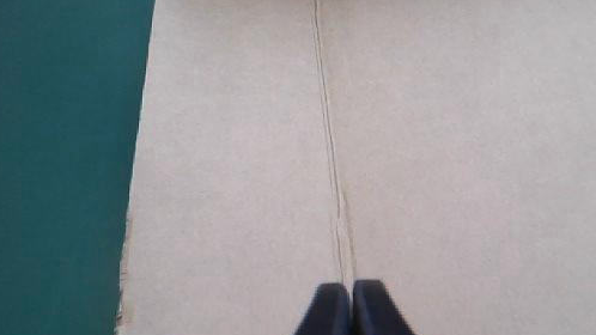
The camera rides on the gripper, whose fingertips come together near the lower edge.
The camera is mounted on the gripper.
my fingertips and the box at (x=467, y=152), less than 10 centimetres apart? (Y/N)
N
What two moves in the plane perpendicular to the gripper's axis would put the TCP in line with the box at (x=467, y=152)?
right 6.2 centimetres / down 2.4 centimetres
